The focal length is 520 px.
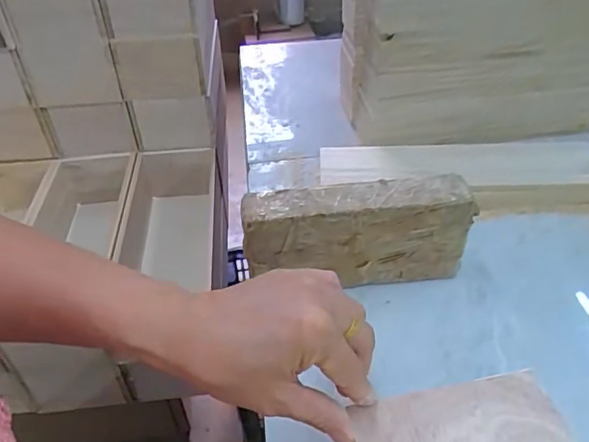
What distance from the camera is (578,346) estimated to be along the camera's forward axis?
45.7cm

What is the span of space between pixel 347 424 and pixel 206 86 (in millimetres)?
581

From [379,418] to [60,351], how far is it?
46.9 centimetres

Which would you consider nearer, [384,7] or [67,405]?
[384,7]

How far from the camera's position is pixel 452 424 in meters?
0.309

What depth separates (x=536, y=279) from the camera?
0.510 m

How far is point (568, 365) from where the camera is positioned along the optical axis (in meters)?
0.444

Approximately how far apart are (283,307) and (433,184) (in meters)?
0.253

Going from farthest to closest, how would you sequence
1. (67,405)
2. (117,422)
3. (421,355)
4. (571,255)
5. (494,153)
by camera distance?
(117,422), (67,405), (494,153), (571,255), (421,355)

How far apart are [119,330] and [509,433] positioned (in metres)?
0.233

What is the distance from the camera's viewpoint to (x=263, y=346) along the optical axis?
0.274m

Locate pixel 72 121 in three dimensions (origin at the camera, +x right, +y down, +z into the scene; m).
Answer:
(-0.341, -0.153, 0.792)

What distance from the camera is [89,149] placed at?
82.5 centimetres

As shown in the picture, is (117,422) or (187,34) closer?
(187,34)

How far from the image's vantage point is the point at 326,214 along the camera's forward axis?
1.484 feet

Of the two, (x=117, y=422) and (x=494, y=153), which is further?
(x=117, y=422)

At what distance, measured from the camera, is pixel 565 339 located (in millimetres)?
464

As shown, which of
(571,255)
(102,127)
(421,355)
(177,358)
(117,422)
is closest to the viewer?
(177,358)

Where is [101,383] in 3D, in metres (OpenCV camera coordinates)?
(-0.250, 0.210, 0.668)

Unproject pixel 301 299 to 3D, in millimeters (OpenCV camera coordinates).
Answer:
(4, 43, 281)

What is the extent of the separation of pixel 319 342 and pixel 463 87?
1.563 ft

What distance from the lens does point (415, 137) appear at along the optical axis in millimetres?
692

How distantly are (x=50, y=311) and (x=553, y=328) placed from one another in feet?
1.379
